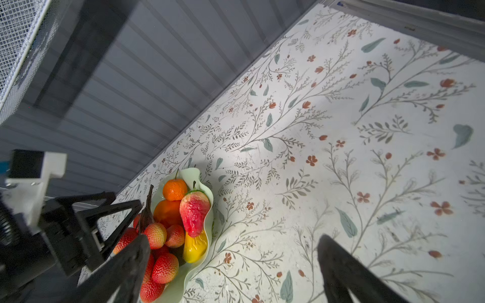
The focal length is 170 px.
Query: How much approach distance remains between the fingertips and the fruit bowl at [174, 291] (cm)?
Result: Counting only the direction the gripper points, the fruit bowl at [174, 291] is ahead of the jaw tips by 8.4 centimeters.
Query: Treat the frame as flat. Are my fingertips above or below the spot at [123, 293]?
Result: The fingertips appear above the spot at [123, 293] in the frame.
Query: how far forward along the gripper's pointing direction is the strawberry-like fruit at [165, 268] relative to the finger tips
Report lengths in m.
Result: The along-axis distance from the fingertips to the strawberry-like fruit at [165, 268] works out to 0.095 meters.
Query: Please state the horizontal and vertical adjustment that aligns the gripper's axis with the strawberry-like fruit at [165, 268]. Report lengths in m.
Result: To center the strawberry-like fruit at [165, 268] on the tool axis, the gripper moves 0.103 meters left and 0.187 meters down.
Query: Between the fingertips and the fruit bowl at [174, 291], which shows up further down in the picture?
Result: In the picture, the fruit bowl at [174, 291] appears further down.
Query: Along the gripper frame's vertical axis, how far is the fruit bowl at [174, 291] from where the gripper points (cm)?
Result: The up/down offset of the fruit bowl at [174, 291] from the tool axis, in the gripper's own frame, is 22.4 centimeters down.
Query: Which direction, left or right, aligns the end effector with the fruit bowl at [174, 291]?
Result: Relative to my fingers, the fruit bowl at [174, 291] is on my left.
